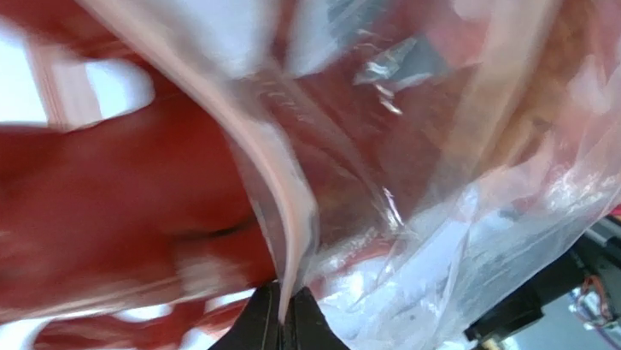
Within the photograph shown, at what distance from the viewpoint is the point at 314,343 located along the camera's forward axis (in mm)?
93

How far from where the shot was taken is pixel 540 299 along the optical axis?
1.849 ft

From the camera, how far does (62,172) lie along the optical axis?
0.12 m

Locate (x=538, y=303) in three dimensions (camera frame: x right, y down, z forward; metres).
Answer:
(0.231, 0.131, 0.561)

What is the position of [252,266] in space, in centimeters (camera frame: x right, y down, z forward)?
(-1.5, 2.4, 14.0)

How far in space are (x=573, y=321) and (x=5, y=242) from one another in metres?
0.71

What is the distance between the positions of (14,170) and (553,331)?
0.80 m

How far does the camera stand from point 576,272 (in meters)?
0.58

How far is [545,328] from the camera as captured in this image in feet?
2.64

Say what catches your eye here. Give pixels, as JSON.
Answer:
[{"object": "zipper", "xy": [281, 180]}]

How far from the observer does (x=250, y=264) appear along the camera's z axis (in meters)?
0.14

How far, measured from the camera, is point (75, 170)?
123 mm

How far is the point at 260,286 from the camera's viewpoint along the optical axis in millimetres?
136
